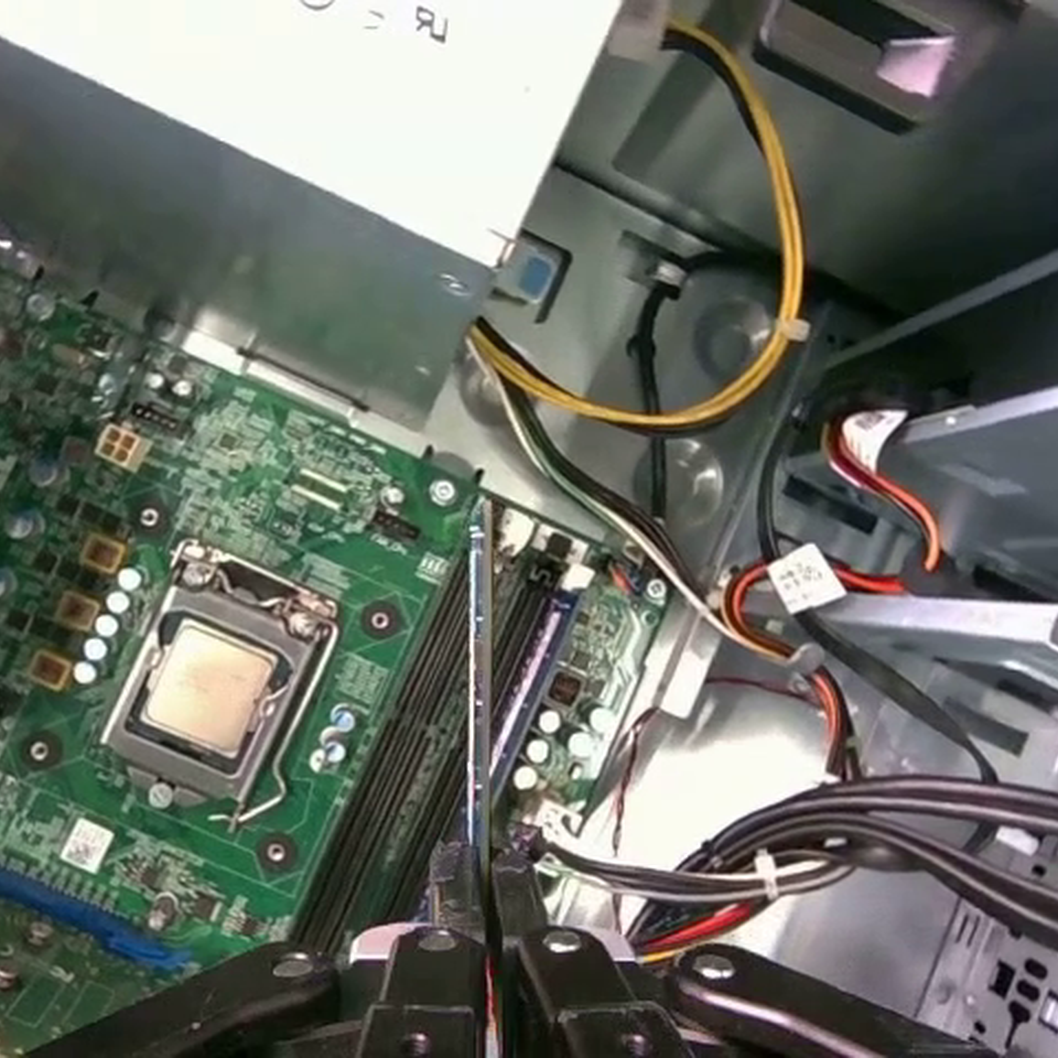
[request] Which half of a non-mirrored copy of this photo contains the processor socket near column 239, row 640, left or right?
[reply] left
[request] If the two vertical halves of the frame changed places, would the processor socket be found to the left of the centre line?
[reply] no
